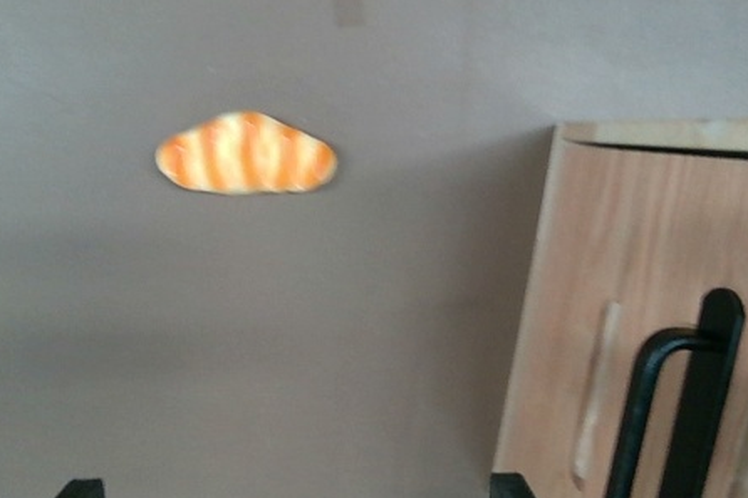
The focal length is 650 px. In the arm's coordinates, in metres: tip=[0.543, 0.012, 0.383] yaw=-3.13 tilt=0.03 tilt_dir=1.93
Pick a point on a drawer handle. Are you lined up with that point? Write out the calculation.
Drawer handle: pixel (681, 425)
Where the gripper would land: (320, 223)
Gap right in the picture ≈ 0.173 m
Gap up in the picture ≈ -0.060 m
Picture right, in the arm's axes = (cos(yaw), sin(yaw)) = (cos(-3.13), sin(-3.13)) = (-1.000, -0.012)
Picture up, in the arm's axes = (-sin(yaw), cos(yaw)) = (0.012, -1.000)
Move = gap right × picture right + gap up × picture up = 0.173 × (-1.000, -0.012) + (-0.060) × (0.012, -1.000) = (-0.174, 0.058) m
New position = tip + move = (0.543, 0.012) + (-0.174, 0.058) = (0.369, 0.070) m
Distance to move = √((-0.174)² + 0.058²) = 0.183 m
Lined up (within 0.02 m)? 0.183 ≥ 0.02, so no
